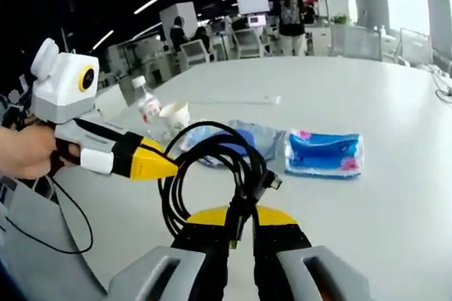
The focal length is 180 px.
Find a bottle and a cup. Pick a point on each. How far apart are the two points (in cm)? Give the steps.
Bottle: pixel (148, 104), depth ~ 37.9 cm
Cup: pixel (181, 121), depth ~ 38.8 cm
Gap in the image plane ~ 9.4 cm
Depth gap = 38.8 - 37.9 = 0.9 cm
Total distance = sqrt(gap in the image plane**2 + depth gap**2) = sqrt(9.4**2 + 0.9**2) = 9.4 cm
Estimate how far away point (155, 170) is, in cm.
14.2
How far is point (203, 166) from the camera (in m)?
0.329
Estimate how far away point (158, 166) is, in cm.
14.4
